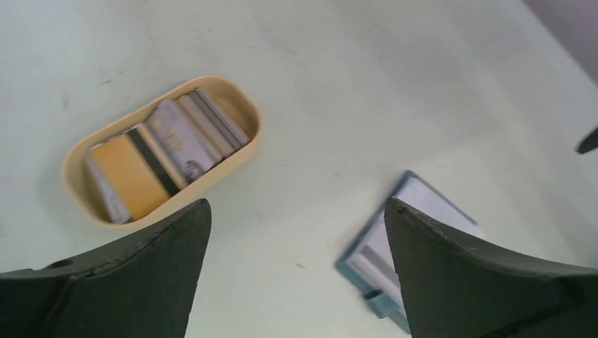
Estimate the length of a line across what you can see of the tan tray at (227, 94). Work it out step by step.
Physical size ≈ 19.0 cm
Edges: (77, 203), (255, 106)
Size in pixels = sqrt((255 - 77)^2 + (203 - 106)^2) = 203 px
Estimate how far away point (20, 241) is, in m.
0.278
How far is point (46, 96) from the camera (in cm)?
33.7
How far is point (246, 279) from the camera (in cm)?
30.1
